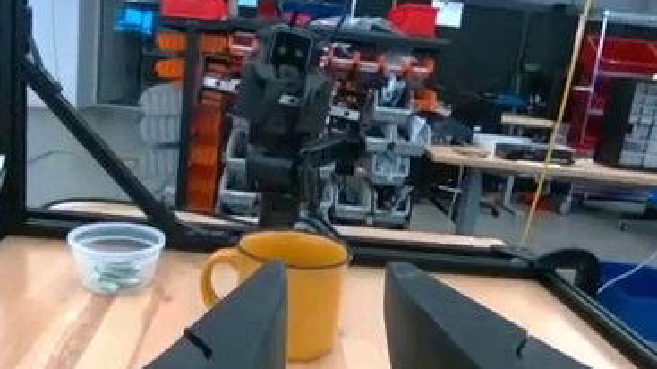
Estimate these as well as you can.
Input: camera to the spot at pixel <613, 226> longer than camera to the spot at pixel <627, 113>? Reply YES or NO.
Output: YES
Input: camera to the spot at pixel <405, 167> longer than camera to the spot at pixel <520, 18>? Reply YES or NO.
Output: NO
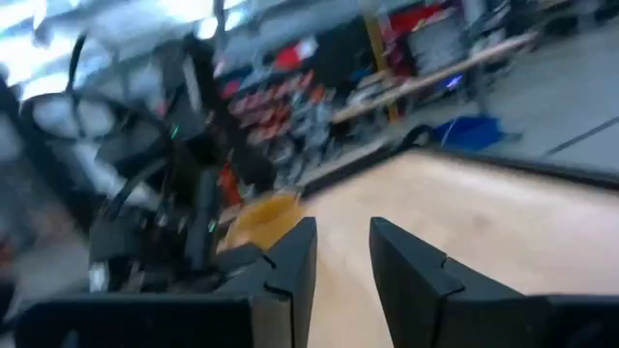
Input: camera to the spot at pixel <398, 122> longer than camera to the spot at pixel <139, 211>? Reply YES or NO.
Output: YES
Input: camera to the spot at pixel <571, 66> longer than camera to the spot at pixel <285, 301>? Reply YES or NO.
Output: YES
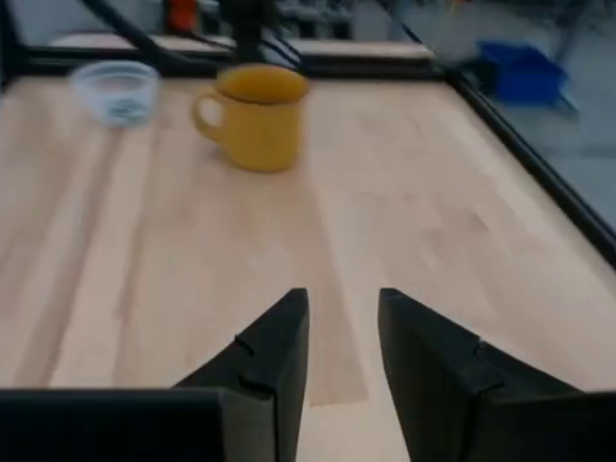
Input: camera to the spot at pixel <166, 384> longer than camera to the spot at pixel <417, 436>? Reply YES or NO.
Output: YES
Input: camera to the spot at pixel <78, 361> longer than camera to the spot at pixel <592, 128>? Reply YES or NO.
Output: NO
